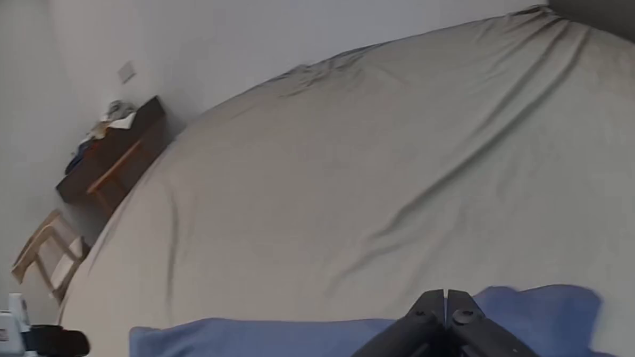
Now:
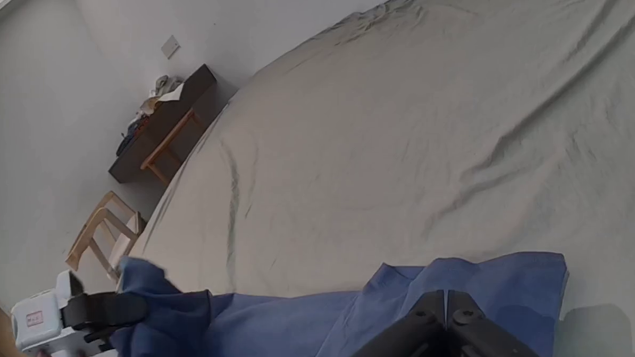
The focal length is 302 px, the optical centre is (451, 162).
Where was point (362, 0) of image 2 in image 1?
[310, 53]
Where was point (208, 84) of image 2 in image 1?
[157, 117]
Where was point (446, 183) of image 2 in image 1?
[352, 246]
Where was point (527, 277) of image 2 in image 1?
hidden
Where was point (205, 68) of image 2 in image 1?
[156, 100]
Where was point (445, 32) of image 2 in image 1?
[376, 98]
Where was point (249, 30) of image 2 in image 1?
[202, 69]
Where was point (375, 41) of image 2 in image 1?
[314, 99]
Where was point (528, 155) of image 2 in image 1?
[422, 225]
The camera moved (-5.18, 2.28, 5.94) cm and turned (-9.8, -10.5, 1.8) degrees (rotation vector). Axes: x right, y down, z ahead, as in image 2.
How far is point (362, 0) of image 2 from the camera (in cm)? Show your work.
Same point in image 1: (310, 53)
Lens distortion: too large to triangulate
Depth by eye ≈ 125.5 cm
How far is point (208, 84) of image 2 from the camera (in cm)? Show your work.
Same point in image 1: (157, 117)
Lens distortion: too large to triangulate
Depth by eye ≈ 138.9 cm
